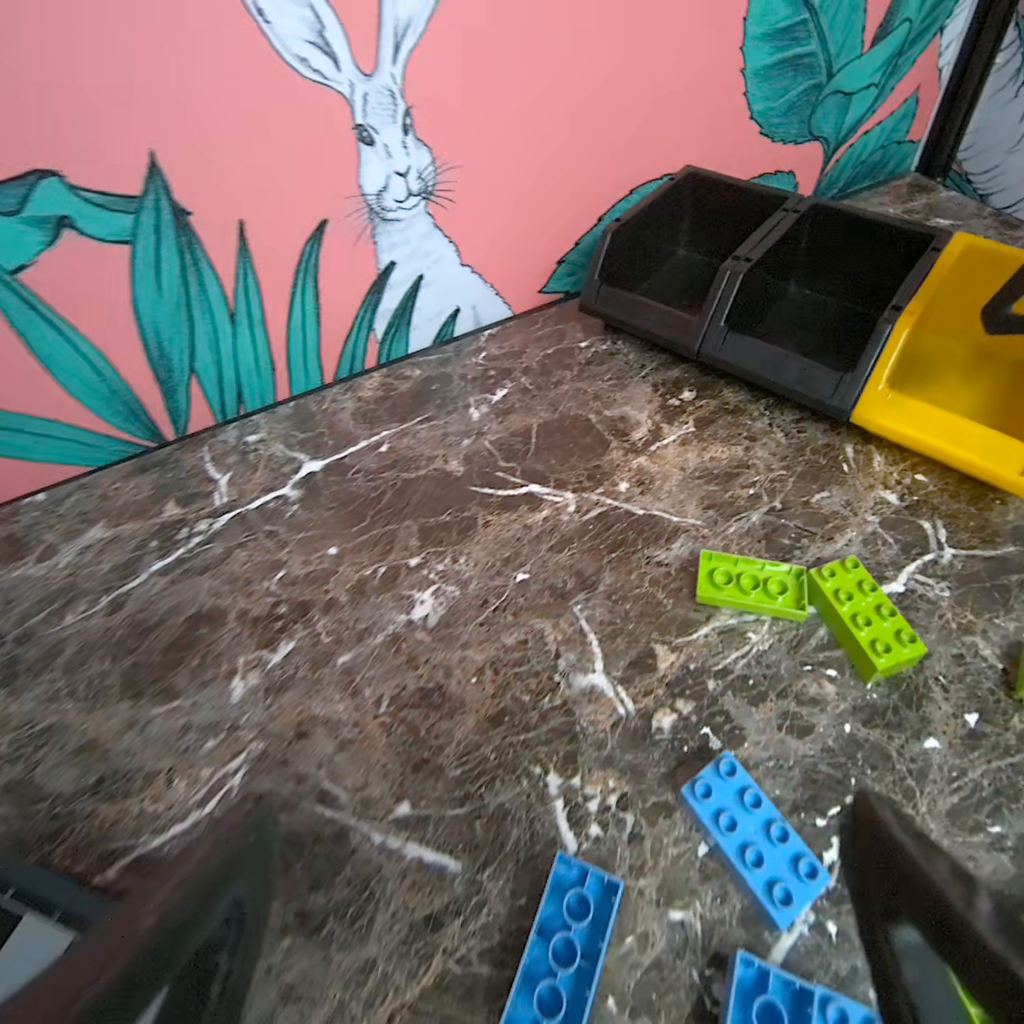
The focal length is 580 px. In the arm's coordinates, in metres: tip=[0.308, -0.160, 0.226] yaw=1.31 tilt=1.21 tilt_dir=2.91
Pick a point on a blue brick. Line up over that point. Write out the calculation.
Blue brick: pixel (555, 983)
Spot straight below the gripper: (580, 967)
Gap right in the picture ≈ -0.010 m
Gap up in the picture ≈ -0.005 m
Picture right, in the arm's axes = (cos(yaw), sin(yaw)) = (cos(1.31), sin(1.31)) = (0.258, 0.966)
Picture up, in the arm's axes = (-sin(yaw), cos(yaw)) = (-0.966, 0.258)
Move = gap right · picture right + gap up · picture up = -0.010 · (0.258, 0.966) + (-0.005) · (-0.966, 0.258) = (0.002, -0.011) m
Target = tip + move = (0.308, -0.160) + (0.002, -0.011) = (0.310, -0.171) m
Distance to move = √(0.002² + (-0.011)²) = 0.011 m
Lined up to begin with (within 0.02 m)? 0.011 < 0.02, so yes
